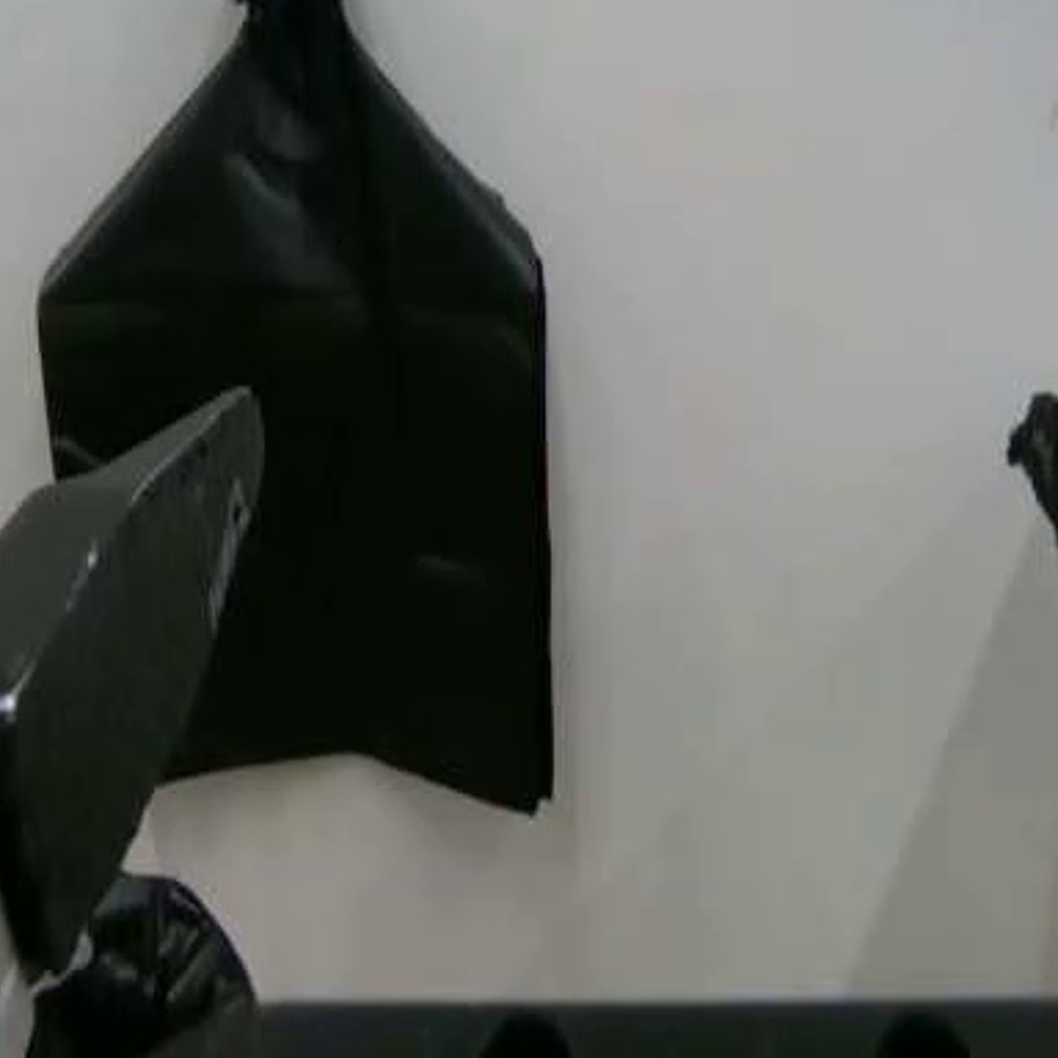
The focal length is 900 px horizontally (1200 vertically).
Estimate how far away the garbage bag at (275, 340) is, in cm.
52.2
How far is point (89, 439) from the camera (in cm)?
53.0
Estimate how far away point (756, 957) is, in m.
0.63
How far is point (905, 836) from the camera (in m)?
0.61
